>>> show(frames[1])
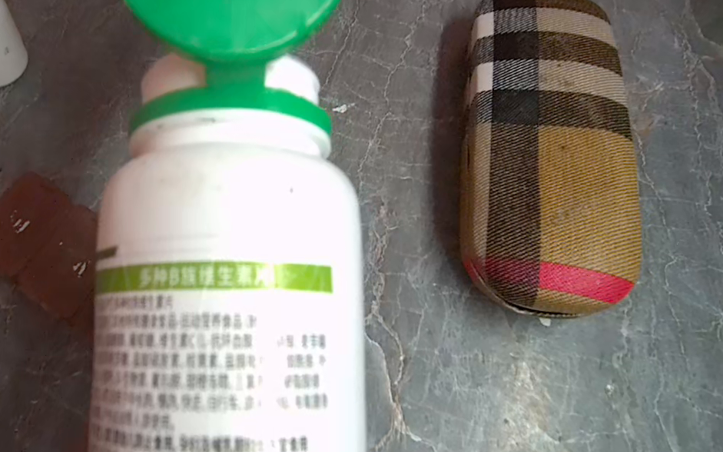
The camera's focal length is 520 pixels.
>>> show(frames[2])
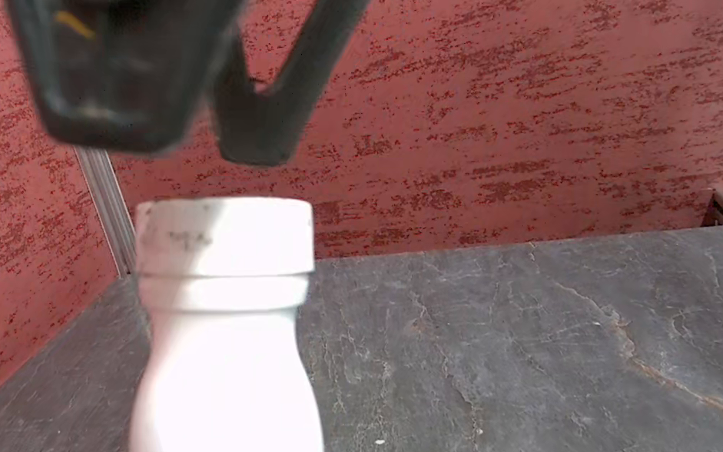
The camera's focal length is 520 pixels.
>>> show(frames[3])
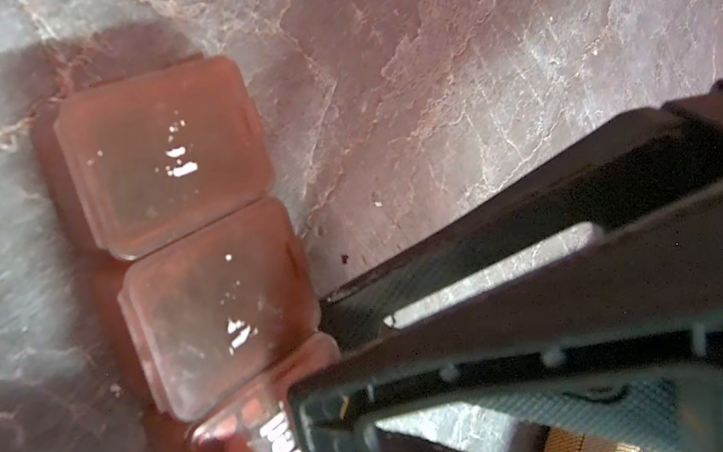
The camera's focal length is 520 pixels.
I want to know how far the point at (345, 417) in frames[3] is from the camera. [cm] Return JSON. {"estimate_cm": 9.8}
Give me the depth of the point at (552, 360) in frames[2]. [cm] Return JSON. {"estimate_cm": 43.6}
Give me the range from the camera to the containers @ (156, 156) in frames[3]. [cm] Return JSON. {"estimate_cm": 8.9}
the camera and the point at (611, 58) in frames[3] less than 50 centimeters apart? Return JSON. {"estimate": true}
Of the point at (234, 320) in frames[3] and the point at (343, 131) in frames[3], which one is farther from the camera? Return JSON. {"estimate": "point at (343, 131) in frames[3]"}
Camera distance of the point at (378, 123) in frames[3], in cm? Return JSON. {"estimate_cm": 16.6}
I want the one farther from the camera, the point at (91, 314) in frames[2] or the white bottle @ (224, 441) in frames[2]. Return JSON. {"estimate": "point at (91, 314) in frames[2]"}
